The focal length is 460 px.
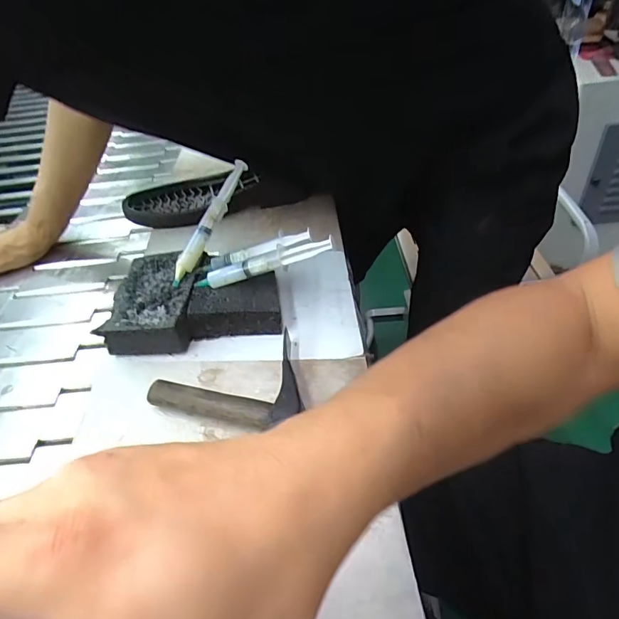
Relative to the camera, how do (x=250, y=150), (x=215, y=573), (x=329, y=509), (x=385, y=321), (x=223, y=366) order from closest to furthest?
(x=215, y=573), (x=329, y=509), (x=223, y=366), (x=250, y=150), (x=385, y=321)

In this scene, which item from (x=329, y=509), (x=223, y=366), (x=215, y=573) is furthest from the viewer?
(x=223, y=366)

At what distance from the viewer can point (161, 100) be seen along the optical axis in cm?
44.8

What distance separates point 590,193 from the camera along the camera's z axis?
4.283ft

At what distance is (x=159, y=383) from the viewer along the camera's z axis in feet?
1.27

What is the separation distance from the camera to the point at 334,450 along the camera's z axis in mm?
169

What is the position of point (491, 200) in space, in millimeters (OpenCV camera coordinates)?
(244, -146, 615)

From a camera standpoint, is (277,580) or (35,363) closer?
(277,580)

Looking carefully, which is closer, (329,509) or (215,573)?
(215,573)

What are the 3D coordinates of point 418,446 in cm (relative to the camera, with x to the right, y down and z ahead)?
(4.6, 5.8, 19.5)

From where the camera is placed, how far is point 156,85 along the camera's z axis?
1.409 feet

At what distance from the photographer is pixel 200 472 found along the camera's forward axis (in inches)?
6.00

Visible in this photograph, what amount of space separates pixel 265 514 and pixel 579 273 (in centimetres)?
26.8

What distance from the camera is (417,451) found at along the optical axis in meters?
0.20

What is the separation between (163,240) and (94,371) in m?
0.21

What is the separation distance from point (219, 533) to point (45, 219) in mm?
686

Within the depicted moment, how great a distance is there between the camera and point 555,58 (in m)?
0.55

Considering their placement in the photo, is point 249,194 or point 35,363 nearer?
point 35,363

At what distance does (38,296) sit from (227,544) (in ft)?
1.99

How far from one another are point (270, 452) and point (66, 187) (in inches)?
25.91

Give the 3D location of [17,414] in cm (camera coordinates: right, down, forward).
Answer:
(-30.2, 10.9, 47.4)

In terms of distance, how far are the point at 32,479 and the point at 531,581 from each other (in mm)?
475

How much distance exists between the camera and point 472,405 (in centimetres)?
22.4
